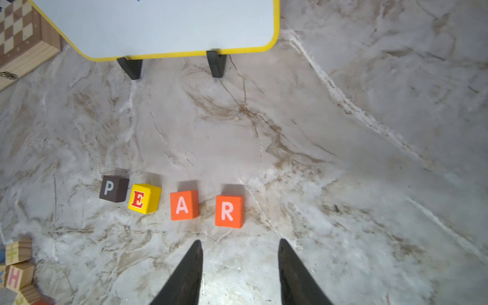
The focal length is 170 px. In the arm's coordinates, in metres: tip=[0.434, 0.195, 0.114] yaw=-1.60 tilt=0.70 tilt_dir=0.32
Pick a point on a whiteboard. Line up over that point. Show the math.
Whiteboard: pixel (110, 30)
Spot straight below the gripper: (265, 218)
Error right in the picture ≈ -0.183 m
Error up in the picture ≈ 0.211 m
Picture right, in the arm's axes = (cos(yaw), sin(yaw)) = (cos(-1.60), sin(-1.60)) = (-0.029, -1.000)
Picture up, in the arm's axes = (-sin(yaw), cos(yaw)) = (1.000, -0.029)
Move = error right * picture right + error up * picture up = -0.183 * (-0.029, -1.000) + 0.211 * (1.000, -0.029) = (0.216, 0.177) m
Goal = tip + move = (0.434, 0.195) + (0.216, 0.177) = (0.650, 0.372) m
Distance to move = sqrt(0.216^2 + 0.177^2) = 0.279 m
Lined up already (within 0.02 m)? 0.279 >= 0.02, so no
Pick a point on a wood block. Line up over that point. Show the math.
Wood block: pixel (183, 200)
Spot straight below the gripper: (265, 218)
Error right in the picture ≈ -0.091 m
Error up in the picture ≈ 0.015 m
Picture right, in the arm's axes = (cos(yaw), sin(yaw)) = (cos(-1.60), sin(-1.60)) = (-0.029, -1.000)
Picture up, in the arm's axes = (-sin(yaw), cos(yaw)) = (1.000, -0.029)
Move = error right * picture right + error up * picture up = -0.091 * (-0.029, -1.000) + 0.015 * (1.000, -0.029) = (0.018, 0.091) m
Goal = tip + move = (0.434, 0.195) + (0.018, 0.091) = (0.452, 0.286) m
Distance to move = sqrt(0.018^2 + 0.091^2) = 0.093 m
Lined up already (within 0.02 m)? 0.093 >= 0.02, so no
